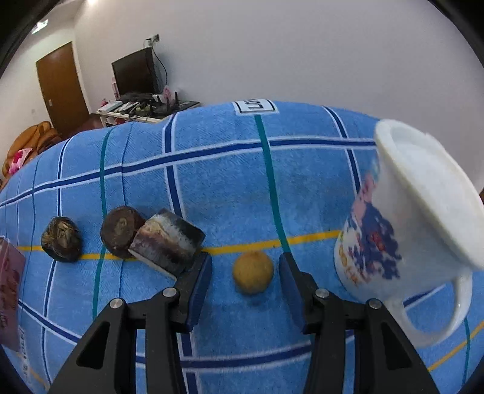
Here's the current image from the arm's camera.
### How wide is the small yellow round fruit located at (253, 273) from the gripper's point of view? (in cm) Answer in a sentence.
The width across the small yellow round fruit located at (253, 273) works out to 2.6 cm.

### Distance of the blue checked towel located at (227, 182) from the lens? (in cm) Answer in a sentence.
The blue checked towel located at (227, 182) has a depth from the camera of 14.2 cm.

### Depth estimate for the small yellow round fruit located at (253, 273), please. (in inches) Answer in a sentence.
From the viewpoint of this photo, the small yellow round fruit located at (253, 273) is 4.1 in away.

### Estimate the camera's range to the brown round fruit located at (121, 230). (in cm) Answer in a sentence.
In camera coordinates, the brown round fruit located at (121, 230) has a depth of 11.5 cm.

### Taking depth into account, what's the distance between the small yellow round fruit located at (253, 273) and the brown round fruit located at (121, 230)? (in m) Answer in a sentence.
The direct distance between the small yellow round fruit located at (253, 273) and the brown round fruit located at (121, 230) works out to 0.098 m.

